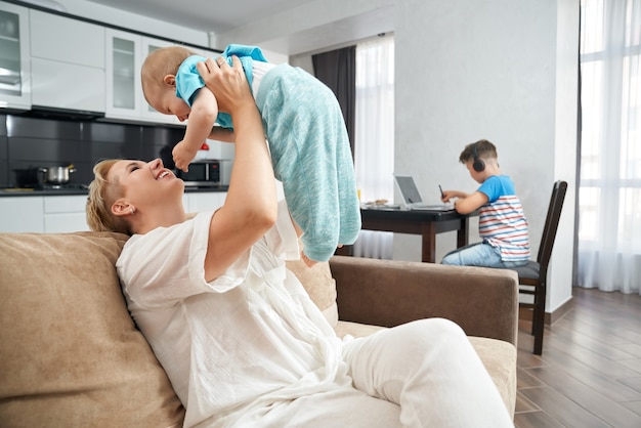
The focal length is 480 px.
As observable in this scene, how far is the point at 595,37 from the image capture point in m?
4.16

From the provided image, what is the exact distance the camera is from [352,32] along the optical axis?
4.83 m

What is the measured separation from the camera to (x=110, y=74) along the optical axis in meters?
4.34

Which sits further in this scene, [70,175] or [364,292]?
[70,175]

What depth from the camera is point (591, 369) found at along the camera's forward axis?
246cm

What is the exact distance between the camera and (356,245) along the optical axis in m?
5.81

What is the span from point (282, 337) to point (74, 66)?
3.98 meters

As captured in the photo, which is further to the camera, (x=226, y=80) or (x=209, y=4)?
(x=209, y=4)

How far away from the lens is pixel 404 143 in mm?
4020

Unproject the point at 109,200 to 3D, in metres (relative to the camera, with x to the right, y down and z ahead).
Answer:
(-0.55, -0.04, 1.24)

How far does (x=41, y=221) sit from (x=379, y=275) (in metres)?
2.97

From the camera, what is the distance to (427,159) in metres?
3.88

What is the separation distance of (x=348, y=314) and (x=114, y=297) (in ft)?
3.51

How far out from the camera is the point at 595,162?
4270 mm

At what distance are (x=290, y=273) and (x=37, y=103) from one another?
11.9ft

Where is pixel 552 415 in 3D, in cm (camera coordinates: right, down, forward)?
(95, 82, 194)

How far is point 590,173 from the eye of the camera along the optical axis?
4.29 m

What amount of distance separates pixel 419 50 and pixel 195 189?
2.45 metres

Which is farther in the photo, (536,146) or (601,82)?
(601,82)

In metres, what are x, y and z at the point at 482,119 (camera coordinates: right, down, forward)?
(1.22, -0.71, 3.57)

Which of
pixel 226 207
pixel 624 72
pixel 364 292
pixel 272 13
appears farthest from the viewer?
pixel 272 13

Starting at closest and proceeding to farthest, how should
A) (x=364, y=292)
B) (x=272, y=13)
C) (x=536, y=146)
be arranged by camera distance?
(x=364, y=292)
(x=536, y=146)
(x=272, y=13)

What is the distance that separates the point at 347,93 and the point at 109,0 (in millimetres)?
2648
